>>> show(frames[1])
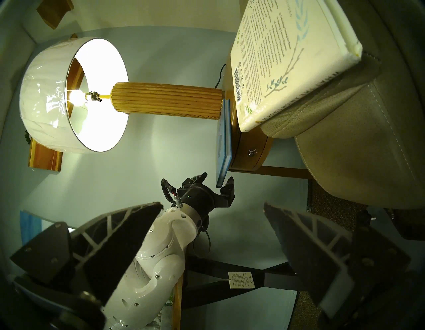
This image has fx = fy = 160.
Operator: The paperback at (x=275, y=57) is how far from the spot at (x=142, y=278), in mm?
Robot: 352
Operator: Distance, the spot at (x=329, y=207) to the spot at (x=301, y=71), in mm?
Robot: 948
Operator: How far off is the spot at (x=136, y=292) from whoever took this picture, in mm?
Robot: 220
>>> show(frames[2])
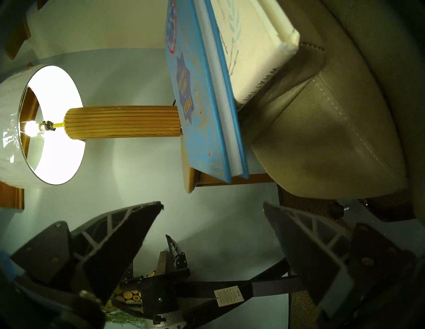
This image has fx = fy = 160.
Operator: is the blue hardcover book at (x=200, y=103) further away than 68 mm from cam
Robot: Yes
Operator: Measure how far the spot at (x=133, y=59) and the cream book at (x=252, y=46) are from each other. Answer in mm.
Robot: 1323
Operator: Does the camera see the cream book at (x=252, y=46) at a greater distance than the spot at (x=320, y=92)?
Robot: No
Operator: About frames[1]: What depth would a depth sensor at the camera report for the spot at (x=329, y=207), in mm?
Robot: 785
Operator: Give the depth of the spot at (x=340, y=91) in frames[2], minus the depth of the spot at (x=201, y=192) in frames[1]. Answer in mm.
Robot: -261
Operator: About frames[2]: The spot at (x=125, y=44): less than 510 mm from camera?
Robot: No
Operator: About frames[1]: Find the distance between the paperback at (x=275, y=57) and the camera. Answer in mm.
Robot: 124
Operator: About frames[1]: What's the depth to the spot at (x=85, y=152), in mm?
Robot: 569
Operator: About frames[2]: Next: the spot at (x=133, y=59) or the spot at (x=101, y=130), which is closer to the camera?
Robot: spot at (x=101, y=130)
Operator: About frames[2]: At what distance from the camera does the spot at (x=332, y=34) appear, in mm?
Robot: 121
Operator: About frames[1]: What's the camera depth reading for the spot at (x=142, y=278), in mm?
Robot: 246
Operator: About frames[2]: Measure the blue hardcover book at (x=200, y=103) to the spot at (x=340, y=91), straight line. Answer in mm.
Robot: 110
